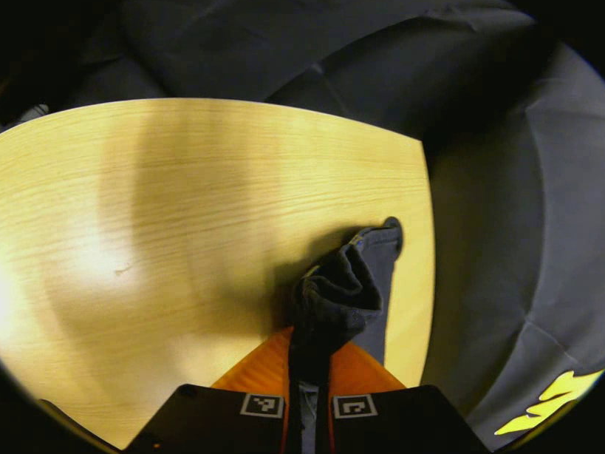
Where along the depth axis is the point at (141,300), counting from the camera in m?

Around 0.130 m.

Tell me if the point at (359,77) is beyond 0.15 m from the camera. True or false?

true

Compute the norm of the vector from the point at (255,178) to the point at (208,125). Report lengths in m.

That's roughly 0.066 m.

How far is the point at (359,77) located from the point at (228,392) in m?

approx 0.519 m

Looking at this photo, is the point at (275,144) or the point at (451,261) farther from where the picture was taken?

The point at (451,261) is deeper.

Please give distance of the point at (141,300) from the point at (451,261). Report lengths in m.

It's about 0.409 m.

